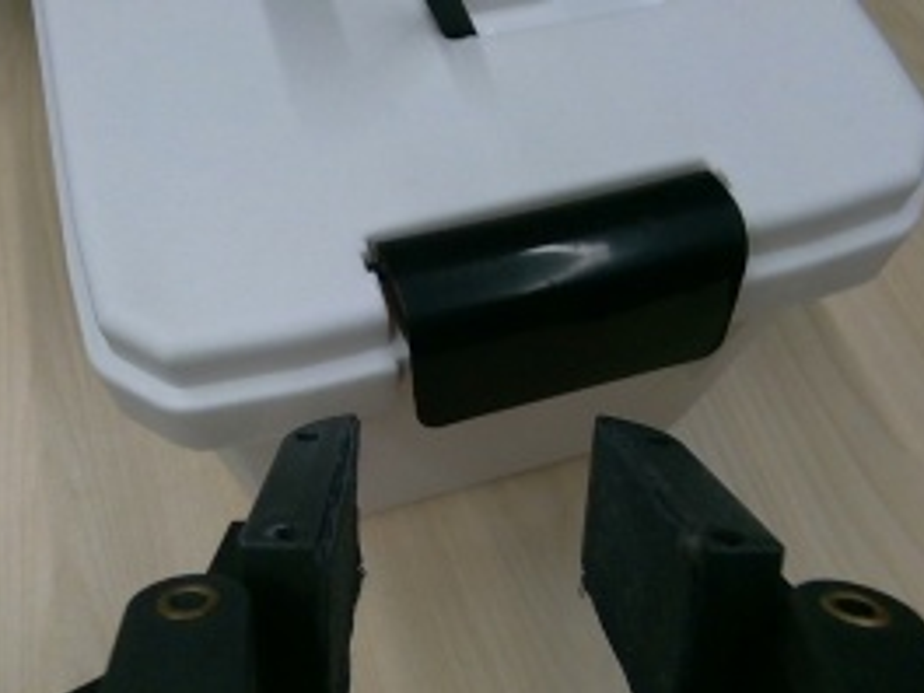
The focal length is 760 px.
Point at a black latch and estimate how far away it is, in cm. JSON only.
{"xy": [572, 295], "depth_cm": 13.9}
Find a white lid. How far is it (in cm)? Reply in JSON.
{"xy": [278, 131], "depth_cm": 14.9}
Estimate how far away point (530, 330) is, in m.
0.140
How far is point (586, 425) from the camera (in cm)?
24.4
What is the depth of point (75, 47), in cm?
15.8
